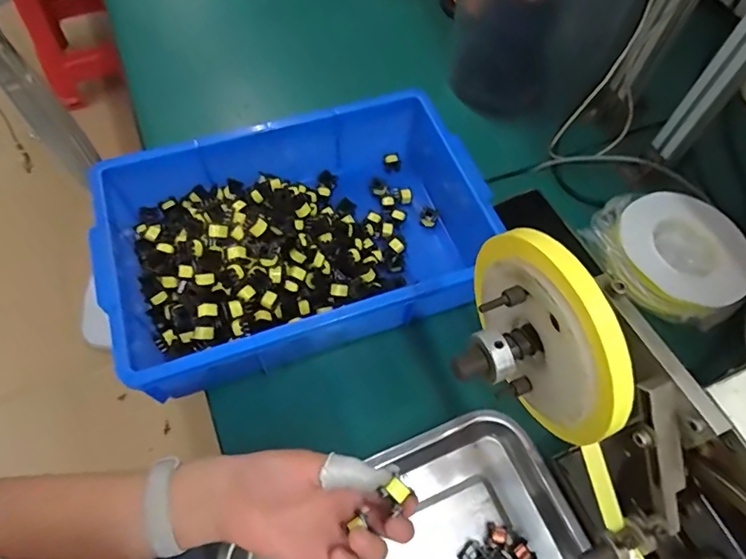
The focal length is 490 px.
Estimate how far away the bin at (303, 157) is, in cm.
51.3
